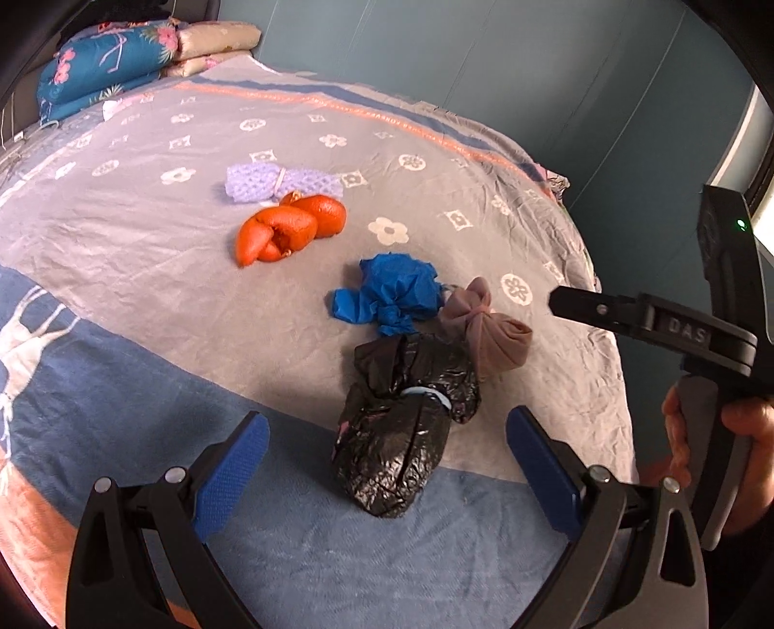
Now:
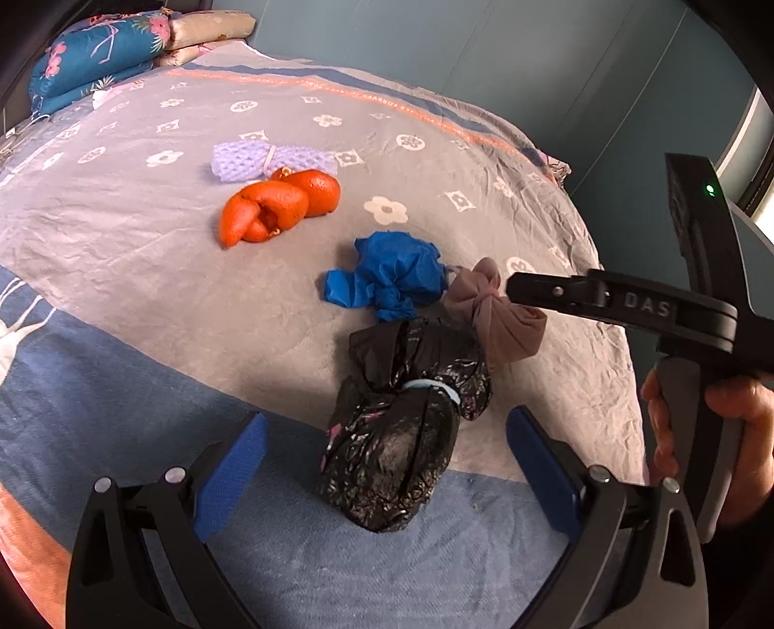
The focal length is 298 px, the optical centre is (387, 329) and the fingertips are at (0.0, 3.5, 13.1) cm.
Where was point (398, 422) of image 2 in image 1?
[396, 423]
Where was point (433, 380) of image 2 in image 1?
[427, 387]
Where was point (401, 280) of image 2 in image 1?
[401, 299]
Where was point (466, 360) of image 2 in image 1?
[456, 370]
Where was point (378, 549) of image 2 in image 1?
[378, 534]
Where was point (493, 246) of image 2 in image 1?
[488, 263]
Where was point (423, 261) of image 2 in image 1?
[421, 281]
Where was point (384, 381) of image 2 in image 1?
[385, 388]
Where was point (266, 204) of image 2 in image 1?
[279, 228]
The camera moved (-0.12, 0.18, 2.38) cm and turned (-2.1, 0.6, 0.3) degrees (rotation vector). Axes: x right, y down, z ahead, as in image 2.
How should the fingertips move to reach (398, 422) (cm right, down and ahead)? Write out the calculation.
Same point in image 1: (396, 423)
Lens distortion: small
With the camera's turn undone = (396, 423) rotated by (2.1, -0.6, -0.3) degrees = (393, 411)
Disparity in y = 411 - 422 = -11 px
Pixels from centre = 411 - 329 = 82 px
Depth = (focal length * move down - pixels from centre * move ahead) / disparity = (298 * 0.18 - 82 * 2.38) / (-11) = (53.64 - 195.16) / (-11) = -141.52 / (-11) = 12.9 cm
Right of the camera ≈ 0.5 cm
Down from the camera ≈ 4.2 cm
Offset = (right, down, depth) - fingertips = (0.5, 4.2, 12.9) - (0.0, 3.5, 13.1) = (0.5, 0.7, -0.2) cm
Between the fingers? yes
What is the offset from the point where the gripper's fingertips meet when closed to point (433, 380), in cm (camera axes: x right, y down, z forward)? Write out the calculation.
Same point in image 1: (427, 387)
Lens distortion: small
With the camera's turn undone = (427, 387) rotated by (2.1, -0.6, -0.3) degrees = (424, 375)
Disparity in x = 424 - 433 = -9 px, too small to triangulate
Estimated depth ≈ 14.0 cm
Right of the camera = (x - centre x) * depth / focal length = (433 - 387) * 14.0 / 298 = 2.2 cm
Down from the camera = (y - centre y) * depth / focal length = (380 - 329) * 14.0 / 298 = 2.4 cm
Offset = (right, down, depth) - fingertips = (2.2, 2.4, 14.0) - (0.0, 3.5, 13.1) = (2.2, -1.1, 0.9) cm
Between the fingers? maybe
